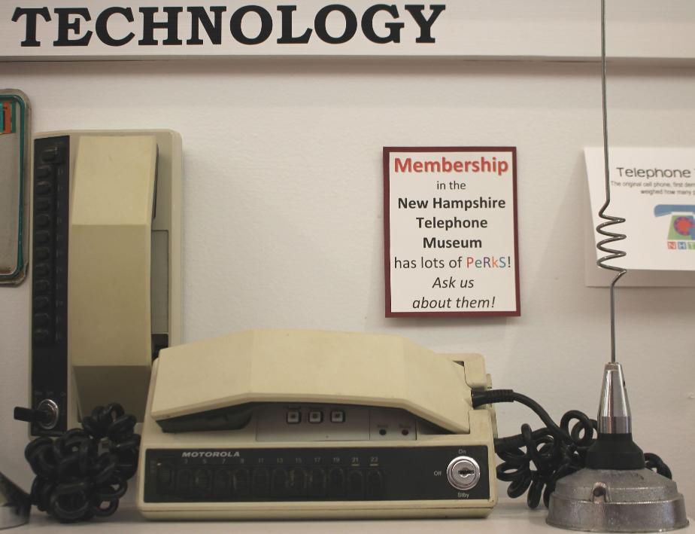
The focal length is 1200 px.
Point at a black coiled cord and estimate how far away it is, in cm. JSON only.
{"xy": [544, 448], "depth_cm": 80.4}
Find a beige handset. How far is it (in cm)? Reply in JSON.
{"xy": [103, 268], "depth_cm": 83.0}
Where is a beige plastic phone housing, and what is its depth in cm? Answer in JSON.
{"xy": [318, 384], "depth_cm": 74.3}
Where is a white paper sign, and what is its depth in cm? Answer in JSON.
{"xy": [450, 231], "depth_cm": 92.9}
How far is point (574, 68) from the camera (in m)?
0.952
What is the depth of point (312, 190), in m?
0.941
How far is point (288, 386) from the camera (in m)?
0.739
